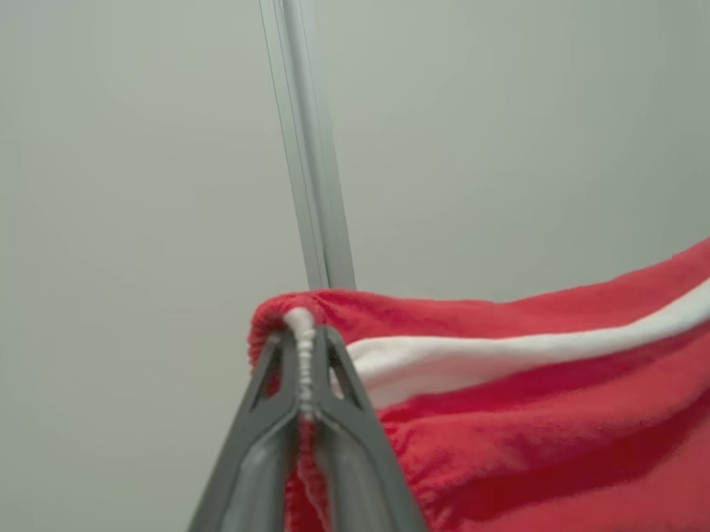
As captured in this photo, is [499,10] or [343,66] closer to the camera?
[343,66]

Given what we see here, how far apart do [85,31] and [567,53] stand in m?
0.748

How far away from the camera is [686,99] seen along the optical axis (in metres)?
0.941

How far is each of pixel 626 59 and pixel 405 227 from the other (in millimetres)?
576

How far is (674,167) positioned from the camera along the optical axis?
3.078 feet

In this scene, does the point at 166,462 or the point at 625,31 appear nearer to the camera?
the point at 166,462

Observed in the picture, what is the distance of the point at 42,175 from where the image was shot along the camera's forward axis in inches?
17.77

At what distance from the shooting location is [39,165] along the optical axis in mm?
450

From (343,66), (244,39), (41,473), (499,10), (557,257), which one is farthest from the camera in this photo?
(557,257)

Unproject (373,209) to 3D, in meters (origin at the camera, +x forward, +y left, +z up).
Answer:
(0.660, -0.024, 0.079)

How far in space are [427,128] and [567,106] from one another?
0.985 feet

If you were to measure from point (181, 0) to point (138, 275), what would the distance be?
12.63 inches

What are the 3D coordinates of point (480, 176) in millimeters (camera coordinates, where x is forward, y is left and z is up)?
(753, -196, 139)

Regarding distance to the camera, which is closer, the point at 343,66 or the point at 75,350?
the point at 75,350

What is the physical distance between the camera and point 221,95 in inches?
21.72

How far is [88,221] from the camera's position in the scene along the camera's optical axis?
18.61 inches

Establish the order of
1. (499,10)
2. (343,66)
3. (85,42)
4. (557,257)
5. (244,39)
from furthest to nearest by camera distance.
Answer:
1. (557,257)
2. (499,10)
3. (343,66)
4. (244,39)
5. (85,42)

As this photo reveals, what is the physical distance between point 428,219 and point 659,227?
0.538 meters

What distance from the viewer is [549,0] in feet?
2.657

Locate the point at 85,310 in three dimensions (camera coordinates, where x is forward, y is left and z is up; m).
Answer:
(0.467, 0.293, -0.048)

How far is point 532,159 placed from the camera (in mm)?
804

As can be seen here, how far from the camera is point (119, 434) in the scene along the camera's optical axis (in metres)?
0.478

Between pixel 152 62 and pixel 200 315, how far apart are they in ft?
0.959
